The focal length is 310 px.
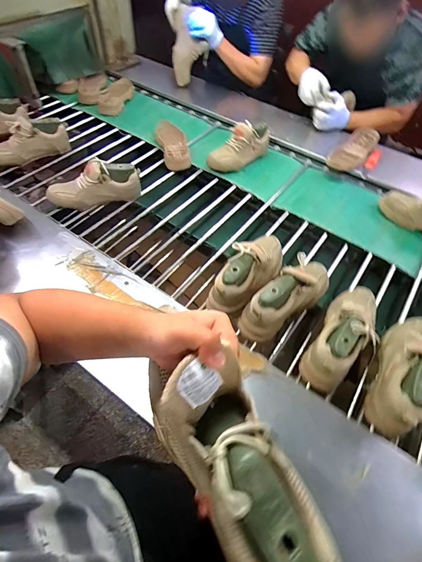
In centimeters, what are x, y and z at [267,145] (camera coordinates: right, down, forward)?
(23.3, -55.5, 126.8)

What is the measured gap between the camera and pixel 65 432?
1267mm

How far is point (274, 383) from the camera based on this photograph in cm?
64.2

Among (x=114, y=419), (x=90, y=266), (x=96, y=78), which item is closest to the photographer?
(x=90, y=266)

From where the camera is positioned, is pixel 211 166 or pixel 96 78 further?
pixel 96 78

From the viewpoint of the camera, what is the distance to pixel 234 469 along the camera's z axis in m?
0.235

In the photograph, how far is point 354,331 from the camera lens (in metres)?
0.614

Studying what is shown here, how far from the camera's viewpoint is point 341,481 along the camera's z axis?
0.559 meters

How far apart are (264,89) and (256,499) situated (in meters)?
2.286

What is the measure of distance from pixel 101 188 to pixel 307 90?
0.970 metres

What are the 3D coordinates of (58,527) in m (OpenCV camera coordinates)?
(-0.141, 0.229, 0.287)

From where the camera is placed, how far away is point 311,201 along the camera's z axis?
1.135 meters

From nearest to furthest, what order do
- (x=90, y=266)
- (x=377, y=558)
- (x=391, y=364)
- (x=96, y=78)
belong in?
(x=377, y=558)
(x=391, y=364)
(x=90, y=266)
(x=96, y=78)

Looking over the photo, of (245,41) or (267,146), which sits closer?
(267,146)

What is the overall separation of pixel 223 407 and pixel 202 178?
1.065 metres

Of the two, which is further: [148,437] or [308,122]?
[308,122]

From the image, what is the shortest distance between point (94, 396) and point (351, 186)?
4.557 feet

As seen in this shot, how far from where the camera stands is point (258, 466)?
238 mm

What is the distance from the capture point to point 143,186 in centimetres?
112.4

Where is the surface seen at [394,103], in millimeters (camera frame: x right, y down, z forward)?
(772, -750, 1304)

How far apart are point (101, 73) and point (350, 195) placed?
4.701 ft

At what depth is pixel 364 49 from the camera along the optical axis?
1.245 meters

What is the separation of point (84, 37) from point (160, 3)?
0.471 metres
